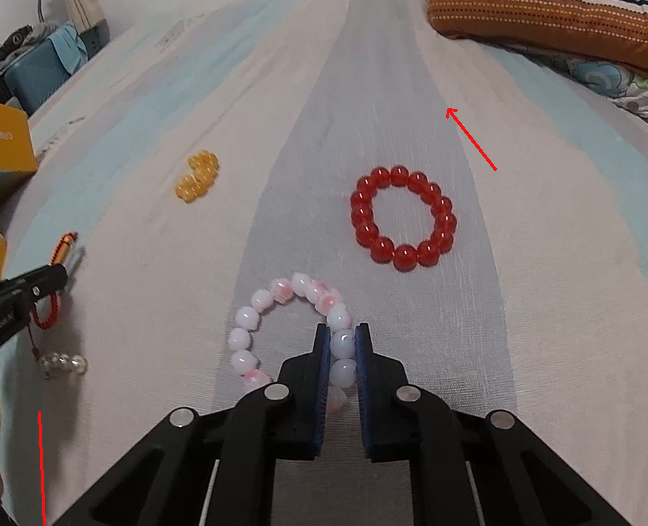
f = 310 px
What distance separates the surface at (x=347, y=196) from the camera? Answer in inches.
Roughly 7.8 in.

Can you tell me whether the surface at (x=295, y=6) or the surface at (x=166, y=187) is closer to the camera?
Going with the surface at (x=166, y=187).

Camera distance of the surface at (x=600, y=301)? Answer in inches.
Looks like 5.3 in.

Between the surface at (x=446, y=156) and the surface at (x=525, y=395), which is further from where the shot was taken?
My answer is the surface at (x=446, y=156).

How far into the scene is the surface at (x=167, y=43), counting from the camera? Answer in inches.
It's roughly 24.1 in from the lens.

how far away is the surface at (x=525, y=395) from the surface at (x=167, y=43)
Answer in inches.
My estimate is 39.8 in.

